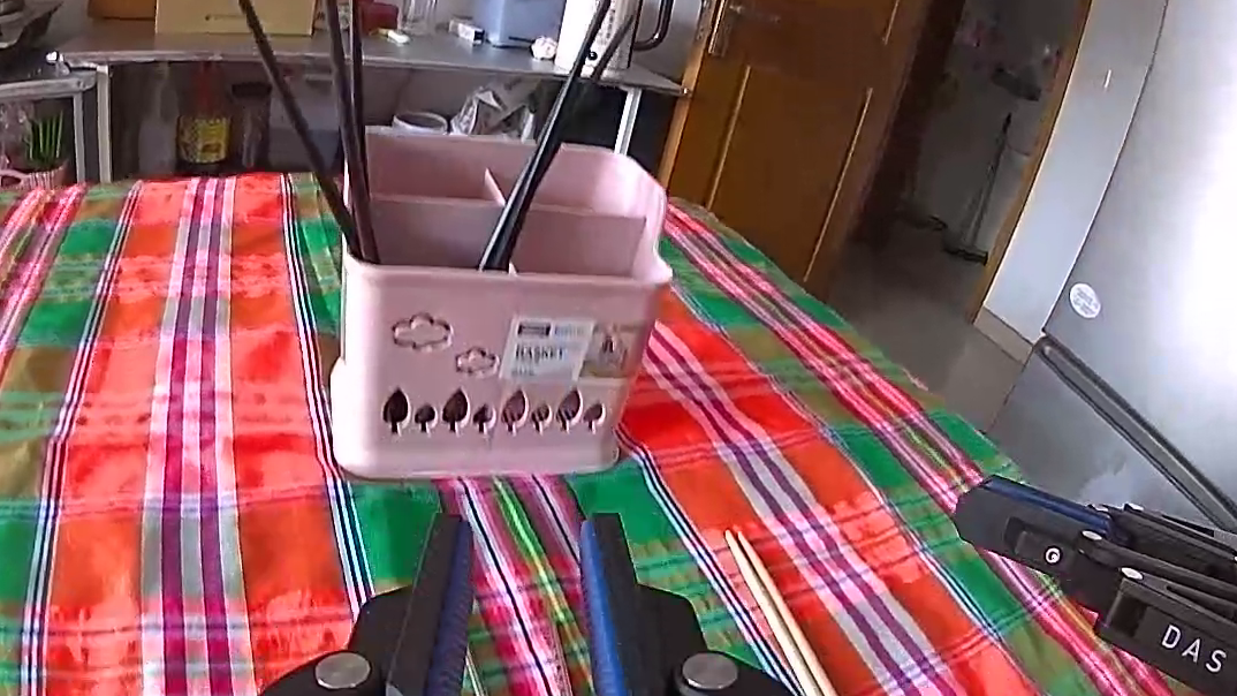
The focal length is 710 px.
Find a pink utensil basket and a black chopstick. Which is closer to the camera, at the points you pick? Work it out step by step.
Pink utensil basket: at (461, 369), depth ≈ 31.3 cm
Black chopstick: at (333, 197), depth ≈ 26.1 cm
Comparison: 26.1 < 31.3
Closer to the camera: black chopstick
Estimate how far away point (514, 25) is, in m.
1.408
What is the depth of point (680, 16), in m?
1.710
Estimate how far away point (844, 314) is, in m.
2.397
